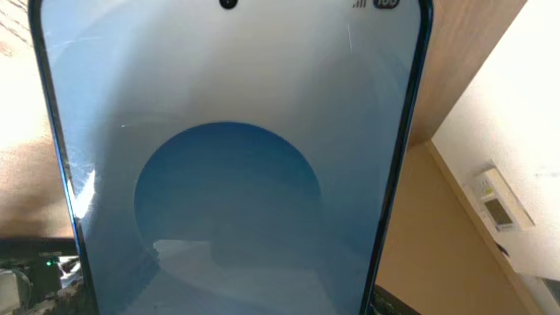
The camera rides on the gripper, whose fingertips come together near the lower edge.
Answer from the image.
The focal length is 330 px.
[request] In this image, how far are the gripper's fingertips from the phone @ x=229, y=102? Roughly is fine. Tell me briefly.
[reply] Around 57mm to the phone.
